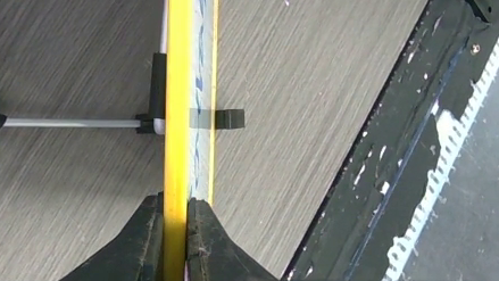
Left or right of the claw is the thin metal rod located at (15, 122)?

left

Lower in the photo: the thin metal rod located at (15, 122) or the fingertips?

the fingertips

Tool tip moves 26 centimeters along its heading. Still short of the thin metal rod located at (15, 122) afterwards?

no

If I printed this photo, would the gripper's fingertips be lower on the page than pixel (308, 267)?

no

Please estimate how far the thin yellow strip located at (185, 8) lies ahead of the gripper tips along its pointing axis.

approximately 1.6 centimeters

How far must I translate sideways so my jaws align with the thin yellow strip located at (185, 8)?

right: 0.4 centimeters

